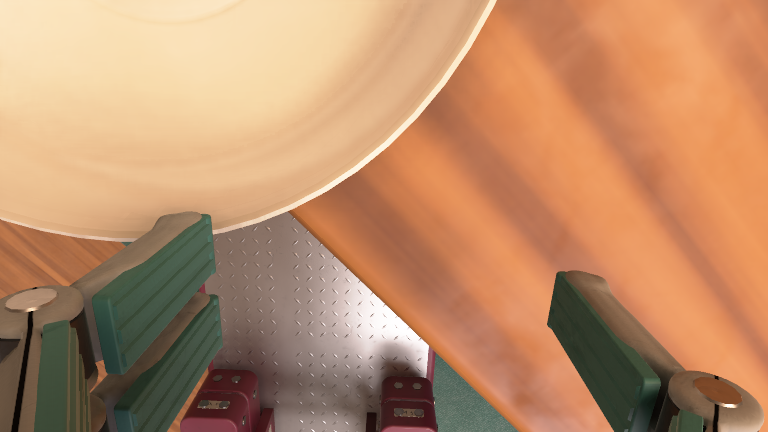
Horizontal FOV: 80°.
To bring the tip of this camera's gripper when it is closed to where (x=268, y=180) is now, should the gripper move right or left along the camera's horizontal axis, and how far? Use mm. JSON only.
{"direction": "left", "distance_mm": 38}

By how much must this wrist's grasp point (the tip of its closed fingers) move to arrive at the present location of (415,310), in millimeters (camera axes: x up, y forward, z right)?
(-19, 85, 15)

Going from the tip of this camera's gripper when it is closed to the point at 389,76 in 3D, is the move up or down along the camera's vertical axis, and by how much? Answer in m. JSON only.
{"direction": "up", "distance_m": 0.069}

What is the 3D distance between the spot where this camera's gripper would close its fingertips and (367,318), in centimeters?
91.8

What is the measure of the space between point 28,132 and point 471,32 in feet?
0.513

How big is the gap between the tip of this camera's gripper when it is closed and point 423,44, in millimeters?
78

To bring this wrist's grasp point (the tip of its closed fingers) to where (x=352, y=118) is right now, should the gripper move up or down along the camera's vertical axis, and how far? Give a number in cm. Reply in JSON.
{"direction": "up", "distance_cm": 5.6}

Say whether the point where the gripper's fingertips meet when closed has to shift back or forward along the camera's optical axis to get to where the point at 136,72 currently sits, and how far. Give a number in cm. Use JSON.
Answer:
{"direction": "forward", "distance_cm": 3.9}

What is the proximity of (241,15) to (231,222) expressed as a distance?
7.8 cm

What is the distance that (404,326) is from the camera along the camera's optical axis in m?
1.030

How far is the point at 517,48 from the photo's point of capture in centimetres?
17.6

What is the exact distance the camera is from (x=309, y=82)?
16.4cm

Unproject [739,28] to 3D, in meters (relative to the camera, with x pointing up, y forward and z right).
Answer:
(0.070, 0.172, 0.134)

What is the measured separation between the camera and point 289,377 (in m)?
1.082

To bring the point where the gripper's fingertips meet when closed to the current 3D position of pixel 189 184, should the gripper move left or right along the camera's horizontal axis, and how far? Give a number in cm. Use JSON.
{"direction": "left", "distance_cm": 6.7}

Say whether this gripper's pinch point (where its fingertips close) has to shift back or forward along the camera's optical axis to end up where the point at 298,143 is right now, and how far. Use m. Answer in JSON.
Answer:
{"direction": "forward", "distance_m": 0.026}

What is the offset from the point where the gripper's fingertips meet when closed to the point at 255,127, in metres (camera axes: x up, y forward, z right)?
(0.057, 0.037, -0.047)

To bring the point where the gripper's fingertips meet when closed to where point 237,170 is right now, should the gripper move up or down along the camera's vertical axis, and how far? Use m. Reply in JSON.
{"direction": "up", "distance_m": 0.041}

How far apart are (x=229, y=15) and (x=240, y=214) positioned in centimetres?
7.7

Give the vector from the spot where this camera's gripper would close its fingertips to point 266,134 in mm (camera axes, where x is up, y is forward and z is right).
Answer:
(54, 35, -42)
